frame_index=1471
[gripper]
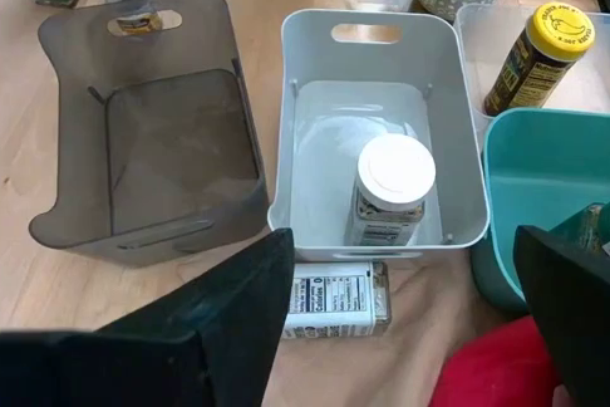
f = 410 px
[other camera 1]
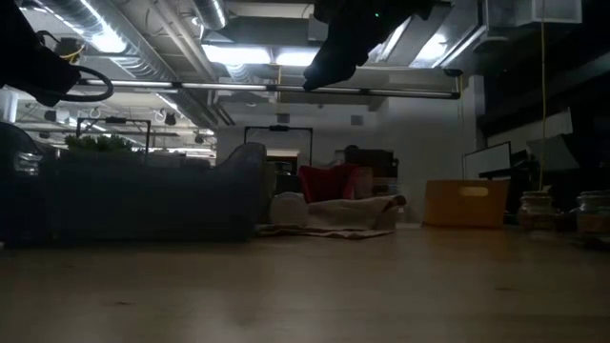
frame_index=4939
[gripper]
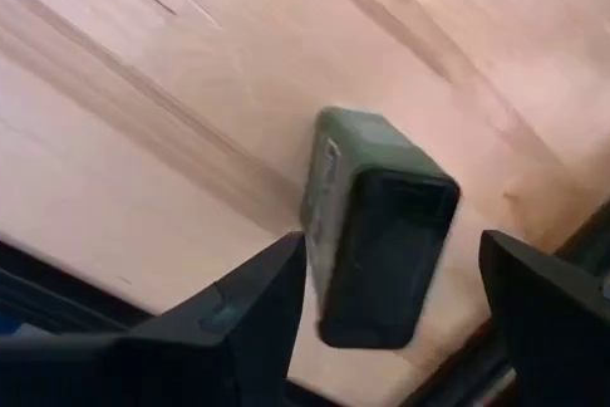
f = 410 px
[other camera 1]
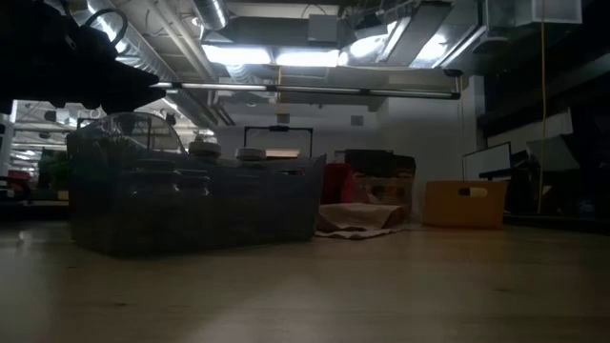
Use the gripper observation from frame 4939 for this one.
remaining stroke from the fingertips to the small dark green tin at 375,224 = 1.3 centimeters
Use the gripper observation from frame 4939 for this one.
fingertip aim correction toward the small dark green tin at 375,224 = left: 0.6 centimeters, up: 0.2 centimeters
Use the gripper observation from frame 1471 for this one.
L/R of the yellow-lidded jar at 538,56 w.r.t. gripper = right
